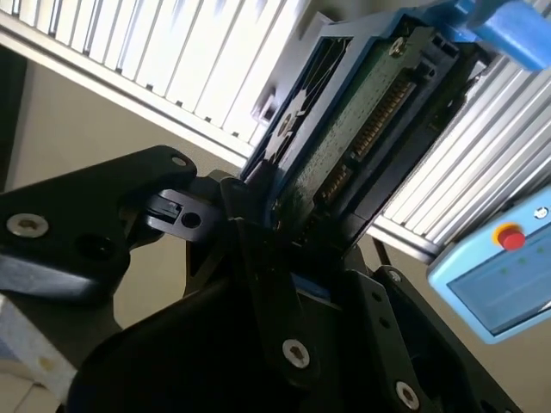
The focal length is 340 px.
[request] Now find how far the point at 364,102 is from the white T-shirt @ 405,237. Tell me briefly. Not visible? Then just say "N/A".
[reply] N/A
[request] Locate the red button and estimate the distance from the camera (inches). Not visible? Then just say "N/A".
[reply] 510,236, 17.2 inches
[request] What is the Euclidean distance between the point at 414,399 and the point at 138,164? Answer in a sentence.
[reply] The actual distance between the point at 414,399 and the point at 138,164 is close to 3.6 inches.
